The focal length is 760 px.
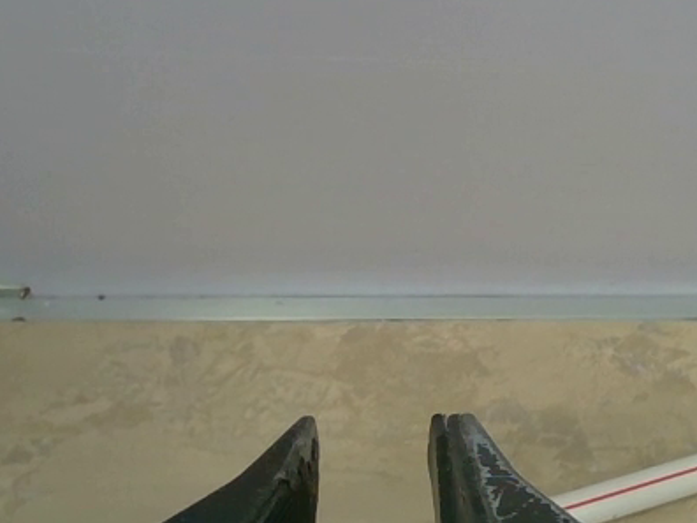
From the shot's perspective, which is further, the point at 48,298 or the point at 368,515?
the point at 48,298

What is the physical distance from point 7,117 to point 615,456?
0.448m

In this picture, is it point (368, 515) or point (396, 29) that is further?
point (368, 515)

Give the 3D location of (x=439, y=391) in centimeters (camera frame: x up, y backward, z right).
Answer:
(-9.5, -54.6, 6.7)

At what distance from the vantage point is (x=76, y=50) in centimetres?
43.4

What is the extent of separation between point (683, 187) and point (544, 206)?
0.314ft

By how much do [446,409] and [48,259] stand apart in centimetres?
31.1

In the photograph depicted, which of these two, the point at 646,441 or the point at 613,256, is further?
the point at 613,256

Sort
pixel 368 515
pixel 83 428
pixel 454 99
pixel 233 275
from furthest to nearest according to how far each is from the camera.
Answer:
pixel 233 275, pixel 83 428, pixel 368 515, pixel 454 99

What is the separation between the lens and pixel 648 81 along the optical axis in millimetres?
435

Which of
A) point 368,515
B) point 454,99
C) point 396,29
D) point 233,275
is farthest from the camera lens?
point 233,275

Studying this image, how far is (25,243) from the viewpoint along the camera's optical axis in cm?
56.5

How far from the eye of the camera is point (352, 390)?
21.57 inches

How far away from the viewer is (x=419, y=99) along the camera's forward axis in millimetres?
449

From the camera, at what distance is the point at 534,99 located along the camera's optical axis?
0.447m

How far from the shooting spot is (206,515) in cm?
9.5

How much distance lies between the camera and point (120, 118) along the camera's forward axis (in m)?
0.470

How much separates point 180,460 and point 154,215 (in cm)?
16.8

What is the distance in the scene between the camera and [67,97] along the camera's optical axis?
18.08 inches

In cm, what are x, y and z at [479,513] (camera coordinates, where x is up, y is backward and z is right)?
(-3.2, -9.3, 1.7)

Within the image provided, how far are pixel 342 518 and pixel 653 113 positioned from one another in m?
0.325

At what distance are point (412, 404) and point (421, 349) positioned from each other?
0.153 ft

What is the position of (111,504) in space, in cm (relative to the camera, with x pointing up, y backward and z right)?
(-15.8, -50.1, -15.3)
